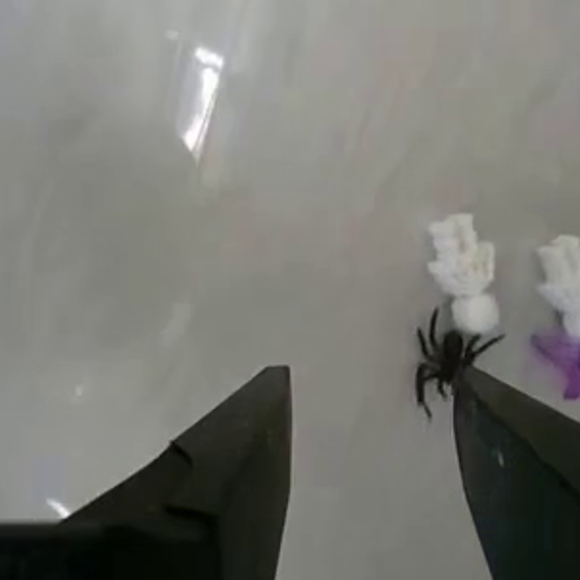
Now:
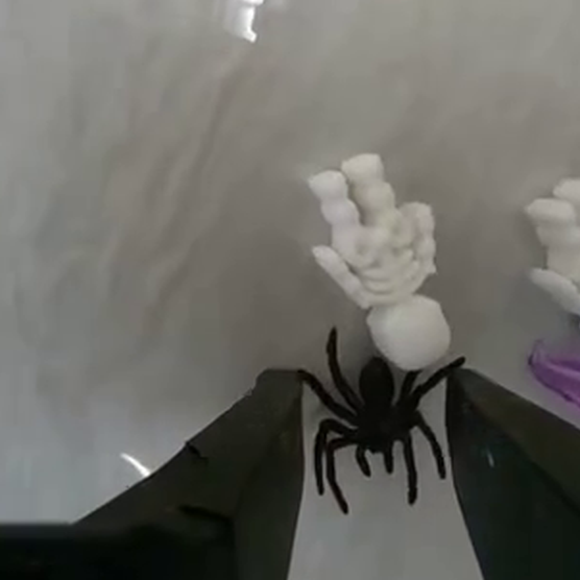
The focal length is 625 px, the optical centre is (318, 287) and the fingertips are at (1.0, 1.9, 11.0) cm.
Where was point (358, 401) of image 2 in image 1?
[441, 353]
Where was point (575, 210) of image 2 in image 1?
[564, 252]
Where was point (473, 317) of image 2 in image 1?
[507, 307]
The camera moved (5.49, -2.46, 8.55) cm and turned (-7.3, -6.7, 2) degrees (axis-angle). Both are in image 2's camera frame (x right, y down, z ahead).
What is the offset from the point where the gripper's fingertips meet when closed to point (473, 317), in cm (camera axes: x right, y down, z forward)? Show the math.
Same point in image 1: (507, 307)
Lens distortion: small
Without the rotation = (507, 307) rotated by (7.3, 6.7, -2) degrees = (591, 218)
Disparity in x = 591 - 473 = 118 px
Pixels from centre = 591 - 318 = 273 px
Depth = (focal length * move right - pixels from centre * move ahead) / disparity = (625 * 5.49 - 273 * 8.55) / 118 = (3431.25 - 2334.15) / 118 = 1097.1 / 118 = 9.3 cm
Right of the camera = (x - centre x) * depth / focal length = (473 - 318) * 9.3 / 625 = 2.3 cm
Down from the camera = (y - centre y) * depth / focal length = (317 - 287) * 9.3 / 625 = 0.4 cm
Offset = (right, down, depth) - fingertips = (2.3, 0.4, 9.3) - (1.0, 1.9, 11.0) = (1.3, -1.5, -1.7) cm
Between the fingers? no
